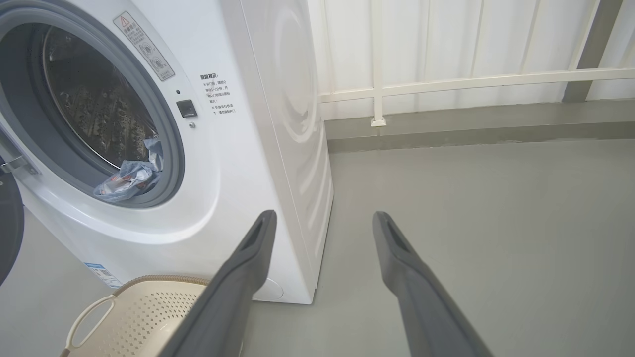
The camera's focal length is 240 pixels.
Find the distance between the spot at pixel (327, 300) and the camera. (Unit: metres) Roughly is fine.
0.58
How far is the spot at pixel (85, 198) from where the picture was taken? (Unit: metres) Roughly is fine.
0.48
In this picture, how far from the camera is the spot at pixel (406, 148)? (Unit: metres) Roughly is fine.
1.13
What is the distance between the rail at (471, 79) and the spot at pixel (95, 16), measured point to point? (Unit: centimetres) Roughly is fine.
127
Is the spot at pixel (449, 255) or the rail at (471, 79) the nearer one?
spot at pixel (449, 255)
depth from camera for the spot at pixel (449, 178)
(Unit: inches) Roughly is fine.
35
